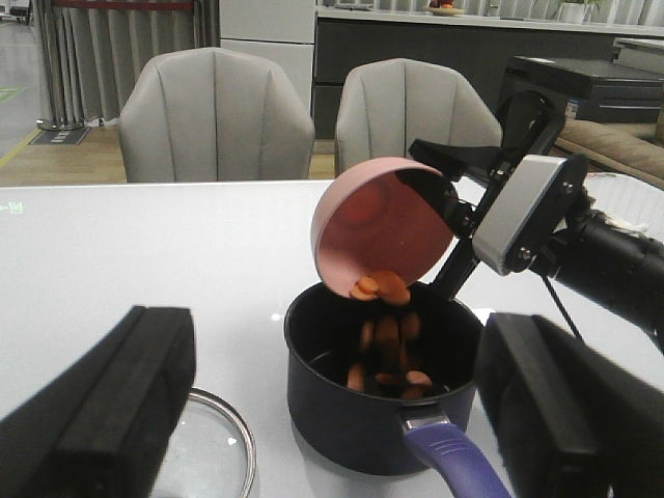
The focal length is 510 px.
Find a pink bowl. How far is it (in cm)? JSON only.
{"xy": [380, 238], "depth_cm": 47.0}
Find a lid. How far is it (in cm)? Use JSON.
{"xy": [208, 458], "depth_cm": 40.6}
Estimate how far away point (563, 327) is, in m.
0.587
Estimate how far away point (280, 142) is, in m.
1.357
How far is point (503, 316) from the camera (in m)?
0.101
